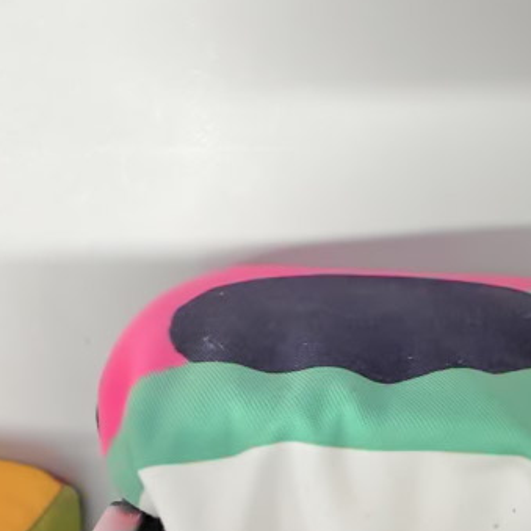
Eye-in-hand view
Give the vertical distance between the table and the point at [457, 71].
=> 0.0 cm
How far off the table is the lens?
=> 15.5 cm
